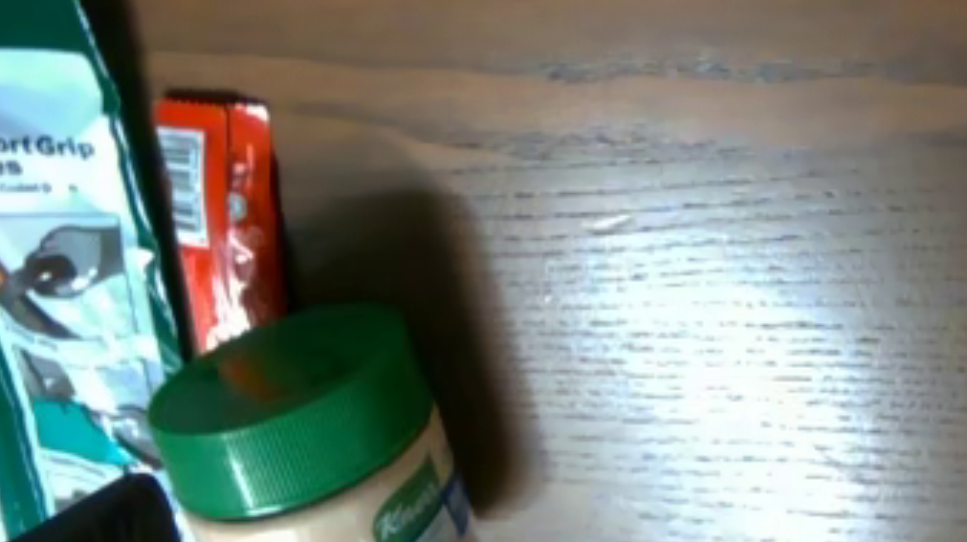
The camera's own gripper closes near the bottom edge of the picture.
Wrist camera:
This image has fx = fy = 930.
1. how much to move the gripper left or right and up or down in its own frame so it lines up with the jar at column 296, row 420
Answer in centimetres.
Go 7.5 cm to the left and 6.3 cm down.
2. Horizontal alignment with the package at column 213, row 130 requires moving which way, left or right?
The answer is left.
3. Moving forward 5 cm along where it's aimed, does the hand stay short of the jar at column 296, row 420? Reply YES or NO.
YES
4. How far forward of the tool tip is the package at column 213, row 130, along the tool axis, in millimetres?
Approximately 165 mm.
